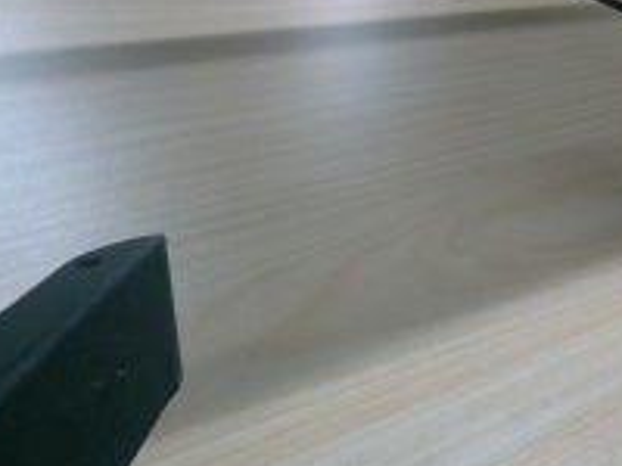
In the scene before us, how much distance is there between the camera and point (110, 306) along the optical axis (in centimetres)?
7.6

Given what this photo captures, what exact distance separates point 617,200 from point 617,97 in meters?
0.10

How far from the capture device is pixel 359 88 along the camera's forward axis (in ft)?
0.94

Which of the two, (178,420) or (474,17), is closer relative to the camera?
(178,420)

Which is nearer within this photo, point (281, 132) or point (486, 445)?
point (486, 445)

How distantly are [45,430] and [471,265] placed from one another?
0.464 feet

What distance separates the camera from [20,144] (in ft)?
0.77

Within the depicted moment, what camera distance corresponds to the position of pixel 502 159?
24.0 cm

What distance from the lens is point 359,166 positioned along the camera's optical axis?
23.3cm

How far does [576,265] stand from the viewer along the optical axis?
190 mm

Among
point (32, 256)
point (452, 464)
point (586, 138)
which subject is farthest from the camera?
point (586, 138)

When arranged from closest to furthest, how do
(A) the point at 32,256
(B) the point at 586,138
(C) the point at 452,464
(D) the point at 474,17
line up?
(C) the point at 452,464 < (A) the point at 32,256 < (B) the point at 586,138 < (D) the point at 474,17

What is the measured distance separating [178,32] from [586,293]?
0.749ft

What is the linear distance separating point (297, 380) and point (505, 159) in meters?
0.13

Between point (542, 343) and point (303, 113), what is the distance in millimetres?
138

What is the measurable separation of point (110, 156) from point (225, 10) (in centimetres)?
15.6

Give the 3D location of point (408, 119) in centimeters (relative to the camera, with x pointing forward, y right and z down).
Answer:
(26.3, 3.9, -4.5)

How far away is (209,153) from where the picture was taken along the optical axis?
0.23 meters

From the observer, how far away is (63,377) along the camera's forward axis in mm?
68

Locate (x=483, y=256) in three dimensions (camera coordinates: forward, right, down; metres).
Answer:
(0.193, 0.051, 0.007)

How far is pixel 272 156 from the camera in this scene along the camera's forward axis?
0.772 feet

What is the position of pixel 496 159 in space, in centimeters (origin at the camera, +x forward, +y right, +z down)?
(24.0, 6.8, -2.7)

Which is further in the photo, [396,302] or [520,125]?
[520,125]
